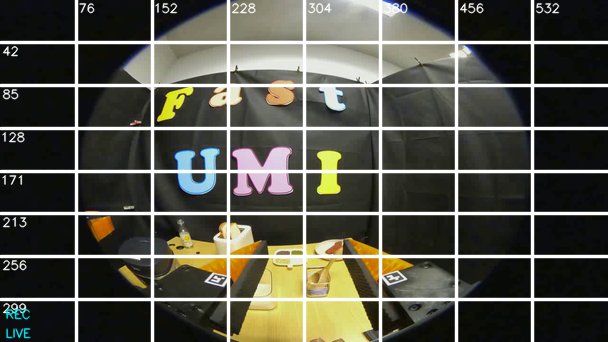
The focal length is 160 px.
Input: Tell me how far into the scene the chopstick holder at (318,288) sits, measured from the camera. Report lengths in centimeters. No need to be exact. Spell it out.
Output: Thirty-five centimetres.
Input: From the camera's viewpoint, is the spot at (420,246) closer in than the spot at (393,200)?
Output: Yes.
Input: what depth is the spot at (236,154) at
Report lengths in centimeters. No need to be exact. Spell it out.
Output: Eighty-seven centimetres.
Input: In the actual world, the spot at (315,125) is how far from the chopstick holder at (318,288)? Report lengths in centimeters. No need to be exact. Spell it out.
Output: One hundred six centimetres.
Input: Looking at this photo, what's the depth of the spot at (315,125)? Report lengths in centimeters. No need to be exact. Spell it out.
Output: One hundred four centimetres.
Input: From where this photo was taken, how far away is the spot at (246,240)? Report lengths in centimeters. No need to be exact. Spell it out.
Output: Sixty-three centimetres.
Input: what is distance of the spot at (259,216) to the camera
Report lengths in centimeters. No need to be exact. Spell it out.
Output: Eighty-eight centimetres.
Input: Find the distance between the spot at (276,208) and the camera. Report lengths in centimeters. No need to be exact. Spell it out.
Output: Ninety-two centimetres.
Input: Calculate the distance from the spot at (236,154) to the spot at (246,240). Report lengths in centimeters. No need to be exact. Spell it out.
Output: Fifty-seven centimetres.
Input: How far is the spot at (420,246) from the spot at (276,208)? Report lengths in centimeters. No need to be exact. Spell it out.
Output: One hundred one centimetres.
